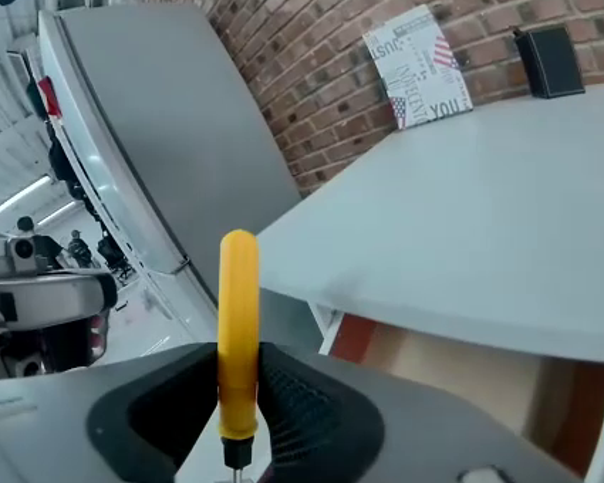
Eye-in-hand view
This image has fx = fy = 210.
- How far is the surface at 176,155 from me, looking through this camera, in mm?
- About 459 millimetres
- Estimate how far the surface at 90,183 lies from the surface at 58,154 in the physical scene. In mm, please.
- About 227 millimetres
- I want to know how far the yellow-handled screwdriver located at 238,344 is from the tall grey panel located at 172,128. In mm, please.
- About 575 millimetres
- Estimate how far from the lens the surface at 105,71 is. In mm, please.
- About 301 millimetres
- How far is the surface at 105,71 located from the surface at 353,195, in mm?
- About 632 millimetres
